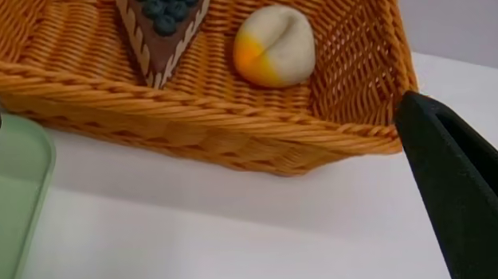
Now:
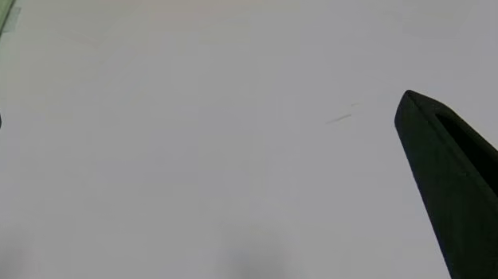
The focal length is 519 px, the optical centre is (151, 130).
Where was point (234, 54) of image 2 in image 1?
out of view
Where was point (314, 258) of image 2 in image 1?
out of view
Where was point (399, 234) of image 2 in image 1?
out of view
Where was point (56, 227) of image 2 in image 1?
out of view
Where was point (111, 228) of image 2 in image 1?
out of view
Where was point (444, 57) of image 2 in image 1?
out of view
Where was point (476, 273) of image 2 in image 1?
on the gripper
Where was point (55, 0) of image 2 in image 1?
out of view
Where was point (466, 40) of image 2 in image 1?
out of view
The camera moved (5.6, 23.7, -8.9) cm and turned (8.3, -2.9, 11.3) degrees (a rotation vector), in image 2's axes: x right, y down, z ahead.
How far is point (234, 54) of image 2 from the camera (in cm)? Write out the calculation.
Match in image 1: out of view, so can't triangulate
Depth ≈ 31.2 cm
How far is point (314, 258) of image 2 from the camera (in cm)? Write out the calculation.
Match in image 1: out of view, so can't triangulate
Depth ≈ 21.0 cm
